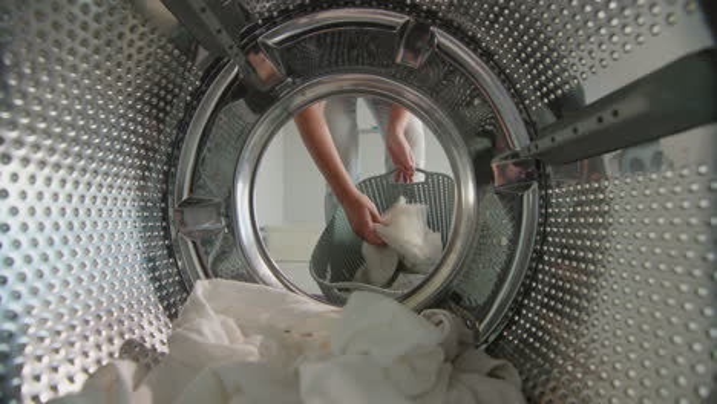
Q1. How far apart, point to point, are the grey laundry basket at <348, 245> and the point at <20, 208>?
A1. 87.6 cm

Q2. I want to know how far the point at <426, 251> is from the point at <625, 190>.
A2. 64.6 cm

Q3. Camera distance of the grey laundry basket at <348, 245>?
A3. 147.8 cm

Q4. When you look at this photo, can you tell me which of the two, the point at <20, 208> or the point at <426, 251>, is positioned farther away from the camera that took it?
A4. the point at <426, 251>

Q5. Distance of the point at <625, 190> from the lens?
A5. 72.0 cm

